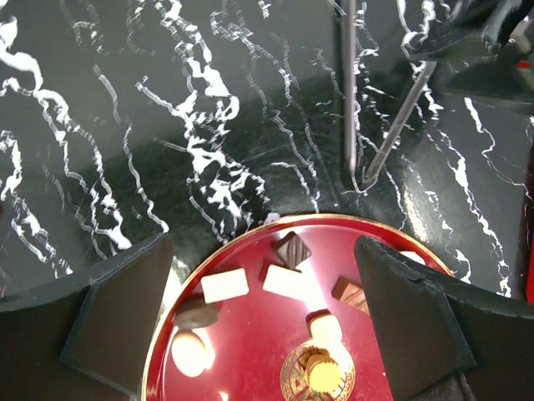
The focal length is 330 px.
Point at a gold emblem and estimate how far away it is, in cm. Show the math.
Position in the image: (295, 388)
Edges: (281, 370), (355, 370)
Apparent size = 355 − 281 = 74 px
True size ≈ 6.9 cm
Depth = focal length × true size / apparent size = 330 × 6.9 / 74 = 30.8 cm
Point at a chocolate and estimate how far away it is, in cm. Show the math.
Position in the image: (292, 250)
Edges: (283, 238), (300, 262)
Apparent size = √((300 − 283)² + (262 − 238)²) = 29 px
True size ≈ 2.5 cm
Depth = focal length × true size / apparent size = 330 × 2.5 / 29 = 28.4 cm
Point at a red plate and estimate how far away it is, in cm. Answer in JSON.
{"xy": [259, 344], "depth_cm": 29.2}
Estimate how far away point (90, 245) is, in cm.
28.1
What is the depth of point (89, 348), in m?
0.082
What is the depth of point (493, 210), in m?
0.319
